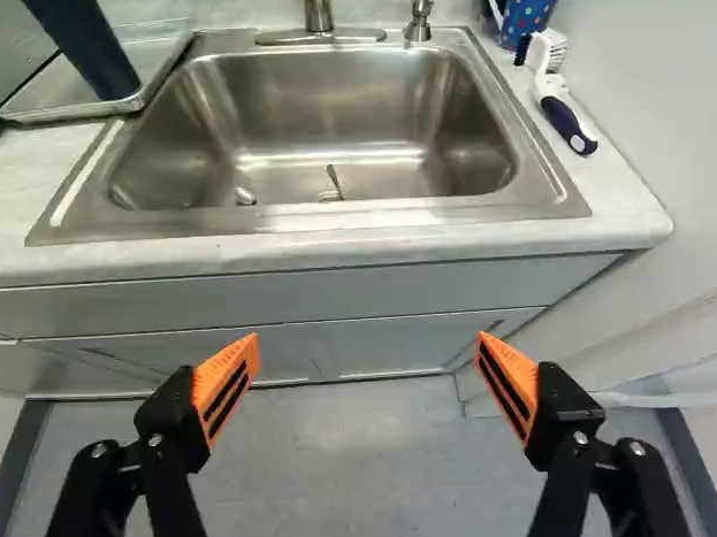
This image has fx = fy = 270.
**Straight-line distance, pixel (503, 178) to the blue dotted cup located at (525, 13)? No need to be exact.**
~34 cm.

**How far from the camera would you say the blue dotted cup located at (525, 13) is? No need to be exact.**
~47 cm.

**Roughly how far is the shallow tray located at (159, 54) from the steel sink located at (355, 117) in the actual scene? No need to be exact.**
~39 cm.

